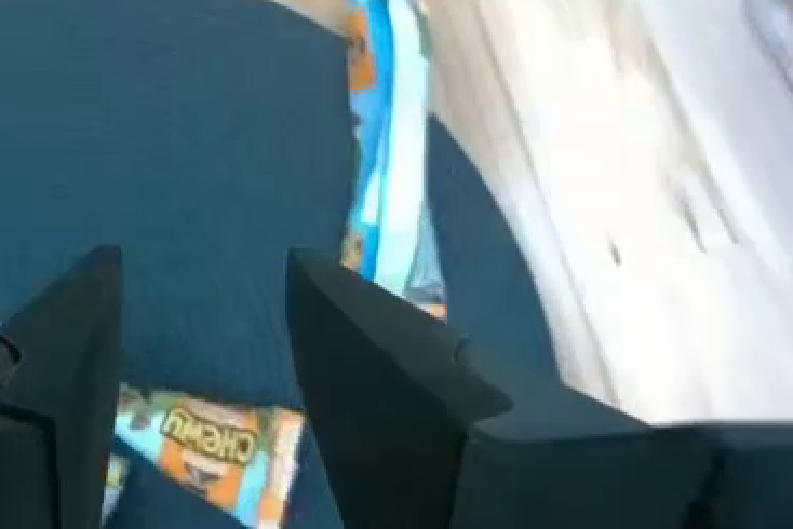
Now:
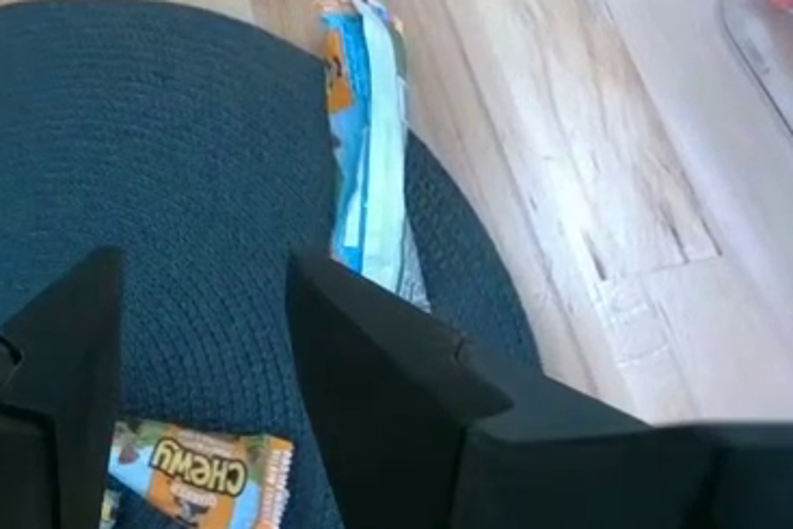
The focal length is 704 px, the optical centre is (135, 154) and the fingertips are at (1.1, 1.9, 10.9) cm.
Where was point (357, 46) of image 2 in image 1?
[382, 25]
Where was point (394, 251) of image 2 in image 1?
[411, 231]
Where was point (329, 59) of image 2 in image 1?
[352, 37]
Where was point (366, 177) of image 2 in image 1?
[385, 157]
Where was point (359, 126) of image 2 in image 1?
[381, 105]
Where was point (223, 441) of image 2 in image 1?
[234, 411]
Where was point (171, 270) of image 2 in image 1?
[185, 243]
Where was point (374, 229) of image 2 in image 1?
[392, 208]
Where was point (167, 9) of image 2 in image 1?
out of view
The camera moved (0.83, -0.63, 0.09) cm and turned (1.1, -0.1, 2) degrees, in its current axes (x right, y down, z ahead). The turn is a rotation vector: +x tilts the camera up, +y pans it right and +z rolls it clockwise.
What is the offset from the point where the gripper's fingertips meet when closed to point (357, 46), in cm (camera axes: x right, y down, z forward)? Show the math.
Match in image 1: (382, 25)
Lens distortion: small
Corrected for the turn = (382, 25) rotated by (-1.1, 0.1, -2) degrees = (378, 30)
Shift in x = 378 - 357 = 21 px
Pixels from centre = 378 - 135 = 243 px
Depth = (focal length * move right - pixels from centre * move ahead) / shift = (704 * 0.83 - 243 * 0.09) / 21 = (584.32 - 21.87) / 21 = 562.45 / 21 = 26.8 cm
Right of the camera = (x - centre x) * depth / focal length = (357 - 135) * 26.8 / 704 = 8.5 cm
Down from the camera = (y - centre y) * depth / focal length = (46 - 154) * 26.8 / 704 = -4.1 cm
From the fingertips = (right, down, depth) - fingertips = (8.5, -4.1, 26.8) - (1.1, 1.9, 10.9) = (7.4, -6.0, 15.9) cm
Is that point where the fingertips would close? no
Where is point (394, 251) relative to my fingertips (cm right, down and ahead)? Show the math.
Match in image 1: (411, 231)
Lens distortion: small
Corrected for the turn = (411, 231) rotated by (-1.1, 0.1, -2) degrees = (416, 235)
Shift in x = 416 - 394 = 22 px
Pixels from centre = 416 - 135 = 281 px
Depth = (focal length * move right - pixels from centre * move ahead) / shift = (704 * 0.83 - 281 * 0.09) / 22 = (584.32 - 25.29) / 22 = 559.03 / 22 = 25.4 cm
Right of the camera = (x - centre x) * depth / focal length = (394 - 135) * 25.4 / 704 = 9.3 cm
Down from the camera = (y - centre y) * depth / focal length = (251 - 154) * 25.4 / 704 = 3.5 cm
From the fingertips = (right, down, depth) - fingertips = (9.3, 3.5, 25.4) - (1.1, 1.9, 10.9) = (8.2, 1.6, 14.5) cm
Is that point where the fingertips would close? no
